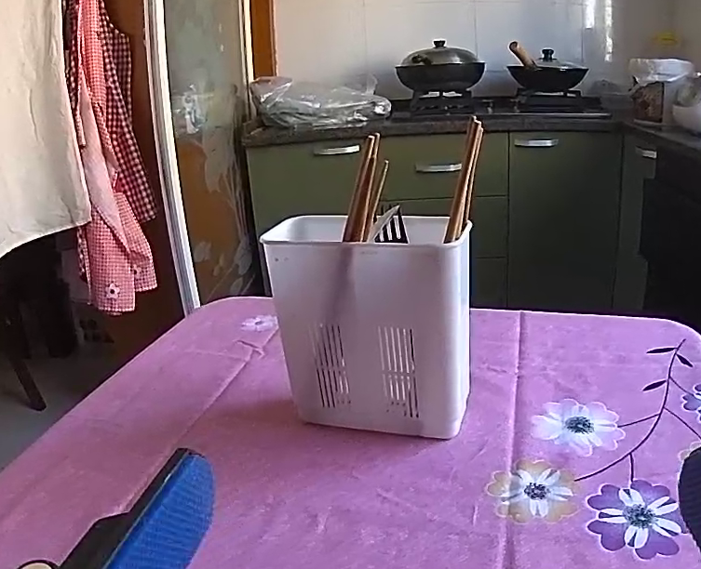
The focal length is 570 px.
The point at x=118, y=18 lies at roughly 1229 millimetres from the camera.
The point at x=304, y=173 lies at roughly 1873 millimetres from the camera.
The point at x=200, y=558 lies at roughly 326 millimetres from the camera.
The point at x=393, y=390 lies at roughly 411 millimetres from the camera.
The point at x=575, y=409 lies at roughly 427 millimetres from the camera.
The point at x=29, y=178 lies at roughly 1211 millimetres from the camera.
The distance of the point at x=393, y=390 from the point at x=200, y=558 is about 182 millimetres.
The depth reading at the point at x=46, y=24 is 1151 millimetres.
